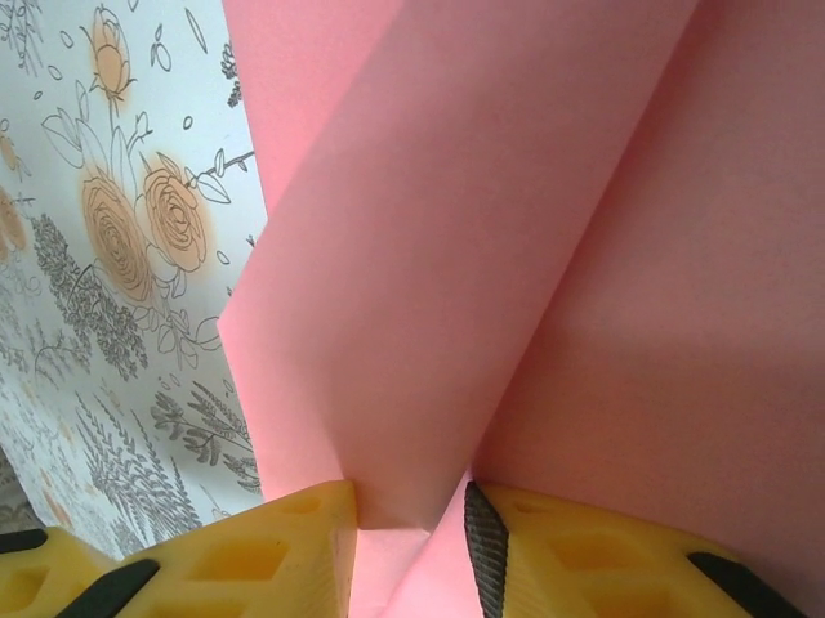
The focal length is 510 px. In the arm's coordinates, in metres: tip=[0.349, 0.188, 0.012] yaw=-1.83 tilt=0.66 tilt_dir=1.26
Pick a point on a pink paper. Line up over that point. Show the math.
Pink paper: at (407, 263)
Going straight down, the gripper lands at: (422, 500)
Gap right in the picture ≈ 0.001 m
Gap up in the picture ≈ 0.048 m
Picture right, in the arm's axes = (cos(yaw), sin(yaw)) = (cos(-1.83), sin(-1.83)) = (-0.256, -0.967)
Picture up, in the arm's axes = (-sin(yaw), cos(yaw)) = (0.967, -0.256)
Move = gap right × picture right + gap up × picture up = 0.001 × (-0.256, -0.967) + 0.048 × (0.967, -0.256) = (0.046, -0.013) m
New position = tip + move = (0.349, 0.188) + (0.046, -0.013) = (0.395, 0.175) m
Length of the move = √(0.046² + (-0.013)²) = 0.048 m
Lined up to begin with (within 0.02 m)? 0.048 ≥ 0.02, so no
